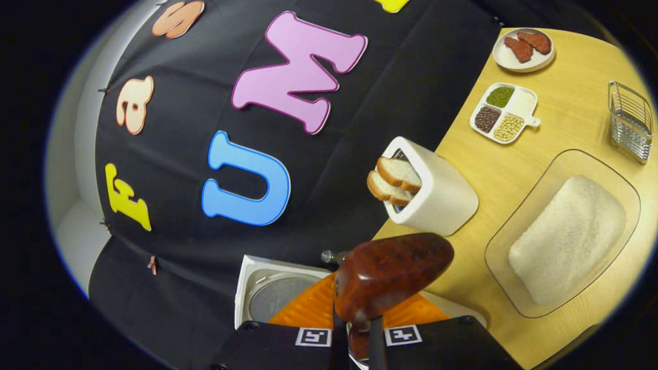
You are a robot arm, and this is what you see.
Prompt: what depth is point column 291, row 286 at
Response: 0.354m

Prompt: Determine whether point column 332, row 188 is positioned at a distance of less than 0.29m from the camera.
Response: no

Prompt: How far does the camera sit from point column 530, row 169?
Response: 0.247m

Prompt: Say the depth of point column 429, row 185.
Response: 0.316m

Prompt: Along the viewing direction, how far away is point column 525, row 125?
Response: 0.258m

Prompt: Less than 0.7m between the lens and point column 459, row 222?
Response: yes

